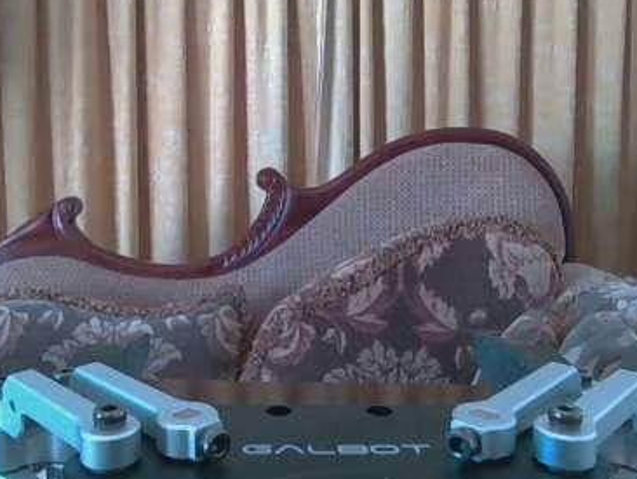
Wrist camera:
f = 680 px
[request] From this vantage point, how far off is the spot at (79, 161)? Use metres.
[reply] 2.362 metres, roughly.
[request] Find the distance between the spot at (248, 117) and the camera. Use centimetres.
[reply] It's about 235.8 centimetres away.
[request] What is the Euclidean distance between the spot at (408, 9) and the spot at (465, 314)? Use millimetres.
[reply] Around 1236 millimetres, point to point.
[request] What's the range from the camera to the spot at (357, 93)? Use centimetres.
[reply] Estimated at 235.7 centimetres.
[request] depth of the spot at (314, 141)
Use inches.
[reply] Depth: 93.1 inches.
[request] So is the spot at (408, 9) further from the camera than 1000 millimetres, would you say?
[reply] yes
